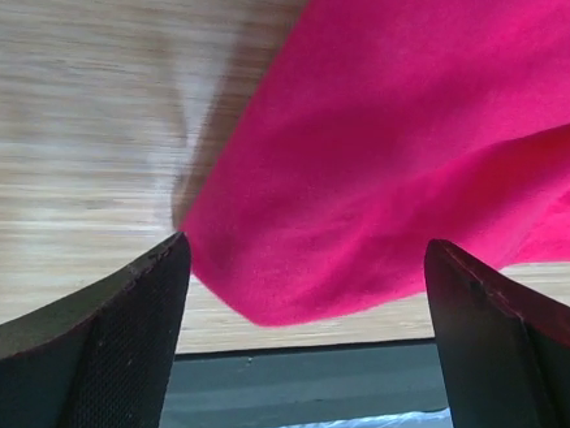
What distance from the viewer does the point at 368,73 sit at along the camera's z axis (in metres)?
0.130

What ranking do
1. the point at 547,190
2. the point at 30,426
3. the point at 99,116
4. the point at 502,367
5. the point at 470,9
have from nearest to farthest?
the point at 30,426
the point at 502,367
the point at 470,9
the point at 99,116
the point at 547,190

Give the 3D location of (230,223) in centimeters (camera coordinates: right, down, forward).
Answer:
(-1.7, 0.3, 16.5)

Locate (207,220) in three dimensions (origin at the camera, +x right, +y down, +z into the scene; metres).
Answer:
(-0.025, 0.002, 0.169)

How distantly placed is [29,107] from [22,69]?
0.039ft

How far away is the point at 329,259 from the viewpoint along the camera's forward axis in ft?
0.589

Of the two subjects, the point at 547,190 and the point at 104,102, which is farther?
the point at 547,190

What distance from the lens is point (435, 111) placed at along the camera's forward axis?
138 millimetres

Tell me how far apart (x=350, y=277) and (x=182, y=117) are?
8.7cm

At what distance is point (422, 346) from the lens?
0.298 m

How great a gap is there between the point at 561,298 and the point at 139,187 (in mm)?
240

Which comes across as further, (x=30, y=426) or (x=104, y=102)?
(x=104, y=102)

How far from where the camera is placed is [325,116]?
140 mm

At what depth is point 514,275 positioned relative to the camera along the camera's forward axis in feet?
0.814

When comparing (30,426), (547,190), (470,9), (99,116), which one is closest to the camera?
(30,426)

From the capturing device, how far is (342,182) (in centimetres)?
15.2

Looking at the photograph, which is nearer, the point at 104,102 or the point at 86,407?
the point at 86,407

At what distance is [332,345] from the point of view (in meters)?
0.281

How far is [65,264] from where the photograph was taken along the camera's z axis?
0.624 ft

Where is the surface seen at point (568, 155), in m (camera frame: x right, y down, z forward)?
(0.092, -0.019, 0.158)

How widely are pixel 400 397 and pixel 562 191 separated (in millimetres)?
229

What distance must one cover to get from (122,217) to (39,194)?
26 mm

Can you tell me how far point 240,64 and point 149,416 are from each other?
8.7cm
